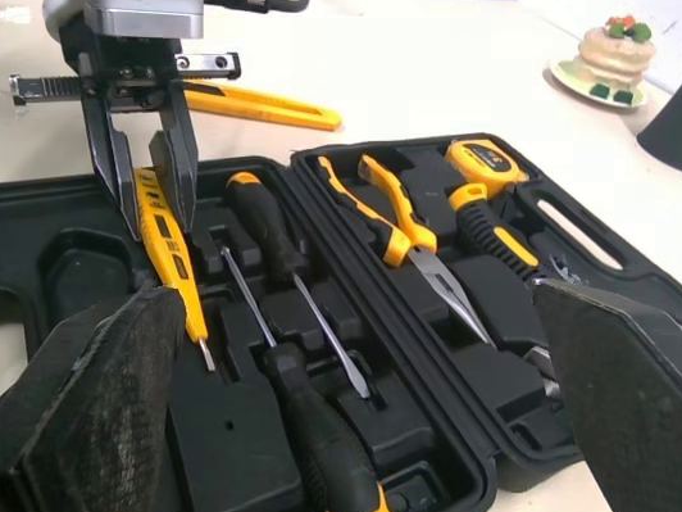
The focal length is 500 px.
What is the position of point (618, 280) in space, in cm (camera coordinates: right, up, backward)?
(16.5, -1.4, -30.2)

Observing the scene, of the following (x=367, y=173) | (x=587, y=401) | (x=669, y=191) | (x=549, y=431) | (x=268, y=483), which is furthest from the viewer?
(x=669, y=191)

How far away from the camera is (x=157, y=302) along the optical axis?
85 mm

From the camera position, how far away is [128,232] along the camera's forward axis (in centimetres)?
25.1

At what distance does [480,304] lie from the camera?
0.862 ft

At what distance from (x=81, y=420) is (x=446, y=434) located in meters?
0.170

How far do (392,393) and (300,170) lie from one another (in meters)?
0.154

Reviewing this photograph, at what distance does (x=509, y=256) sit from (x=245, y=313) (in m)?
0.155

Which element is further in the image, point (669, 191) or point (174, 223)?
point (669, 191)

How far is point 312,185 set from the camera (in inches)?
11.90

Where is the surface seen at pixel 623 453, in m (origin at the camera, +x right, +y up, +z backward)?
(0.040, -0.028, -0.073)

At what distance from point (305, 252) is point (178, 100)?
4.03 inches

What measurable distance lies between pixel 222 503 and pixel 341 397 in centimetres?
6.3

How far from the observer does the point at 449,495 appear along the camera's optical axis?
19.3 cm

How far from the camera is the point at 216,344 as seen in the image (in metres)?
0.222

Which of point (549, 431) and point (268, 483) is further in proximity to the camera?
point (549, 431)

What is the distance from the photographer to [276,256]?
0.852ft

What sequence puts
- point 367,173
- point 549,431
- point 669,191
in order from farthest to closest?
1. point 669,191
2. point 367,173
3. point 549,431

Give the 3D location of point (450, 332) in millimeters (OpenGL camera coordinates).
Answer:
(54, -39, -255)

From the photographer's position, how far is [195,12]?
19.4cm

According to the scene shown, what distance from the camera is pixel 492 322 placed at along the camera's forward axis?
0.833 ft

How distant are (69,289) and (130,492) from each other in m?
0.186

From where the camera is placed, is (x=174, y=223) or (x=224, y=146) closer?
(x=174, y=223)
